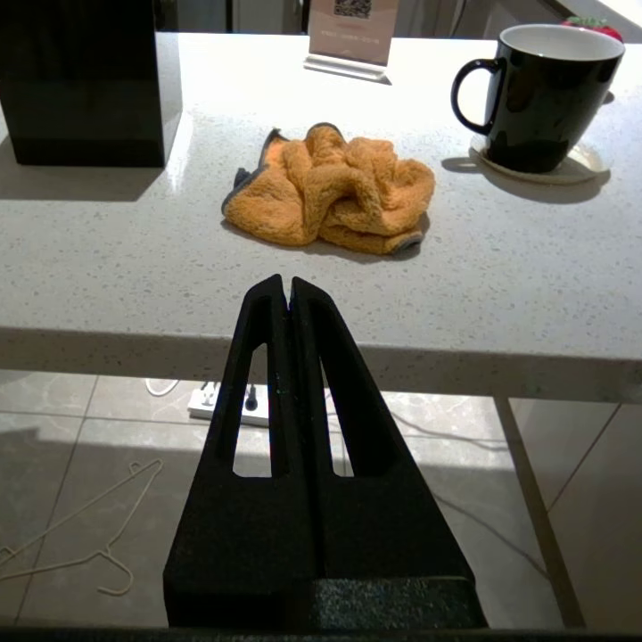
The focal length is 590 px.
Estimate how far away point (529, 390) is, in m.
0.363
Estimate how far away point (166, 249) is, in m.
0.418
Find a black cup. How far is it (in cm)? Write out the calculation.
Location: (544, 94)
Edges: (474, 61), (592, 120)
Span in the image = sqrt((592 - 474)**2 + (120 - 61)**2) = 132 px
Actual span ~ 10.6 cm
Depth = focal length * actual span / span in the image = 590 * 10.6 / 132 = 47.4 cm
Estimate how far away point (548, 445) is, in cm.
112.5
